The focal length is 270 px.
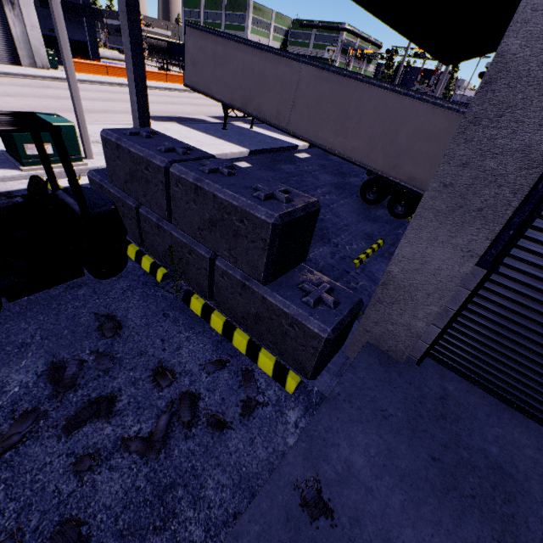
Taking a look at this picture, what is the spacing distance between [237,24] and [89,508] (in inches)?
3430

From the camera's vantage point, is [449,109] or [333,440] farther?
[449,109]

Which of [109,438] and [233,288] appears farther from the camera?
[233,288]

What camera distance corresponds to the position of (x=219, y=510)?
7.73ft

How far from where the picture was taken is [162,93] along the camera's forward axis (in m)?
25.3

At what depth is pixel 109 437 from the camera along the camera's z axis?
2.66 meters

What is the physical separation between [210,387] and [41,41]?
33828 mm

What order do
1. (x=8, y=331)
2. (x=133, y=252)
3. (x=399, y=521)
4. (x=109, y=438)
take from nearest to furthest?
1. (x=399, y=521)
2. (x=109, y=438)
3. (x=8, y=331)
4. (x=133, y=252)

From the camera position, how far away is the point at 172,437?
2748 mm

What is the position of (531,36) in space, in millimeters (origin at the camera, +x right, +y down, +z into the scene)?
(1787, -1618, 1865)

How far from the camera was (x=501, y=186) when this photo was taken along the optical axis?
2254mm

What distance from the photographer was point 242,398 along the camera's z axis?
3184 mm

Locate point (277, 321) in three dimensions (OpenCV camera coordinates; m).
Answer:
(0.07, 0.64, 3.51)

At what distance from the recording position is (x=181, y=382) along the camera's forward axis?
322cm

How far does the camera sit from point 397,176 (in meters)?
10.3

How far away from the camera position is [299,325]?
3.26 metres

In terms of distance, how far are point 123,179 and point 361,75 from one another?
947cm

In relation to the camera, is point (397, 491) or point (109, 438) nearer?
point (397, 491)

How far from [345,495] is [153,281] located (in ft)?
12.6

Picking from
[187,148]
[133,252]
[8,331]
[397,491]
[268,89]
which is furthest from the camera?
[268,89]

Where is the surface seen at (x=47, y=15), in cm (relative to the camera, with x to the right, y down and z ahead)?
(-2287, -2607, 2767)

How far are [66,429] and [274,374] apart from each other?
2.20m

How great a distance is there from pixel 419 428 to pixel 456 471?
1.37ft
